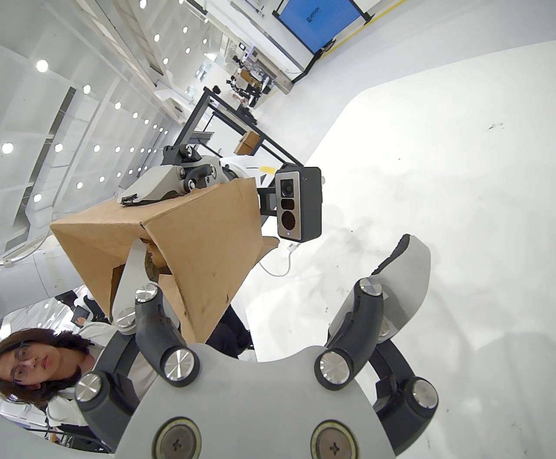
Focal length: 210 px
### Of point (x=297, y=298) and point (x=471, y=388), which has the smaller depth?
Point (x=471, y=388) is closer.

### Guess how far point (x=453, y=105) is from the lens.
Roughly 10.7 in from the viewpoint.

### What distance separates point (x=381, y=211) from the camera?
That's 11.9 in.

